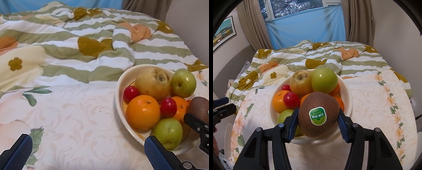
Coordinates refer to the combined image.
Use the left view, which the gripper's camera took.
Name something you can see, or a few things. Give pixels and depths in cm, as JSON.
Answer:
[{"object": "bench", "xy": [85, 139], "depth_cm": 21.3}, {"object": "green apple", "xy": [184, 83], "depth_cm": 22.5}, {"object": "bowl", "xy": [120, 94], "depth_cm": 24.4}, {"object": "large orange", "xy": [143, 112], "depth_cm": 20.4}]

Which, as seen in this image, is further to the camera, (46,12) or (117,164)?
(46,12)

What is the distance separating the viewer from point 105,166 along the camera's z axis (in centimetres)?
18.7

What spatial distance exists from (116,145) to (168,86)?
5.58 inches

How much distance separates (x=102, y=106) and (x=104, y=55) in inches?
14.25

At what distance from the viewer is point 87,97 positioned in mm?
267

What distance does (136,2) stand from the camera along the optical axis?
1.174 metres

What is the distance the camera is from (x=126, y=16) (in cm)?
101.0

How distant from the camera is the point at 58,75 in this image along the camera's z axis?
1.731ft

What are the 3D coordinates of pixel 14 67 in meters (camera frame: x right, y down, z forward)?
(-0.384, -0.083, 0.501)

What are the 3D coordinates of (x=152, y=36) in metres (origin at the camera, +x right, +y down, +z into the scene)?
(0.331, -0.331, 0.857)

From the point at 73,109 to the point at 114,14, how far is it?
0.951 m

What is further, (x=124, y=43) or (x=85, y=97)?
(x=124, y=43)

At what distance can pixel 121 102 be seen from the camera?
0.781 ft

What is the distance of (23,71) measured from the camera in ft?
1.703

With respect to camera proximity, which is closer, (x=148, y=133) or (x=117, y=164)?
(x=117, y=164)

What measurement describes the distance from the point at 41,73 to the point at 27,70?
0.073 meters

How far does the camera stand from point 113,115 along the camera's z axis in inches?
9.83
